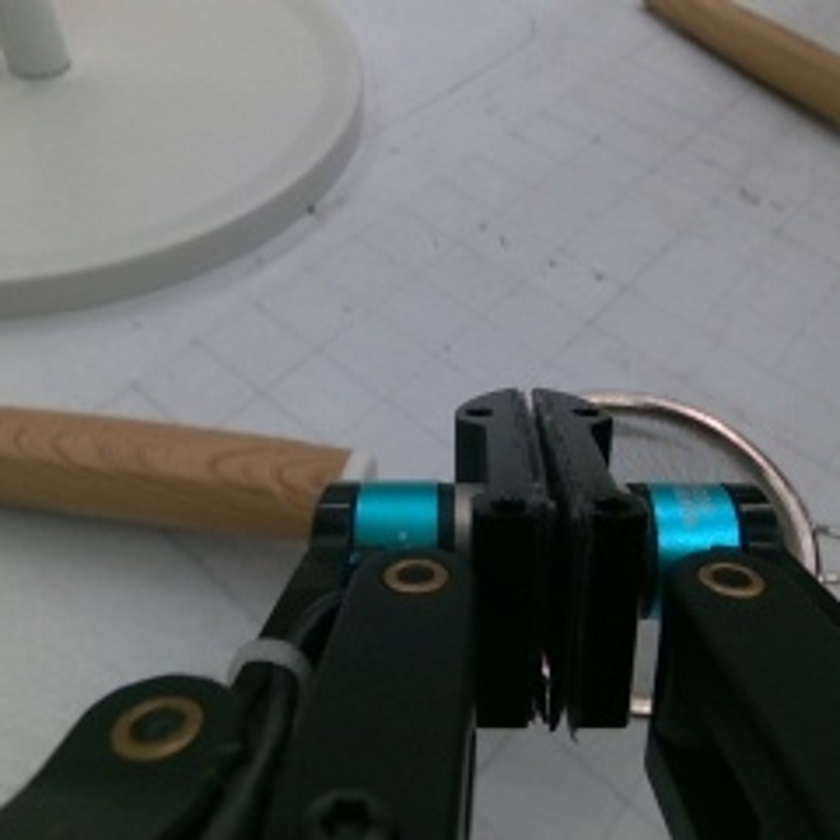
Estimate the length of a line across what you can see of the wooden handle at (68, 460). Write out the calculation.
True span ≈ 2.0 cm
Endpoints: (62, 510), (74, 413)
Span in the image = √((74 − 62)² + (510 − 413)²) = 98 px
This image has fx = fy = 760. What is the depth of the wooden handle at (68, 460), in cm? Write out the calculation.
Distance = focal length × true span ÷ span in the image = 760 × 2.0 ÷ 98 = 15.5 cm
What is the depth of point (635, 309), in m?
0.217
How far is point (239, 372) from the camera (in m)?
0.190
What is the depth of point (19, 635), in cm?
14.7
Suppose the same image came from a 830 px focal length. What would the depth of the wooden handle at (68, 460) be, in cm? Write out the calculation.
Distance = focal length × true span ÷ span in the image = 830 × 2.0 ÷ 98 = 16.9 cm
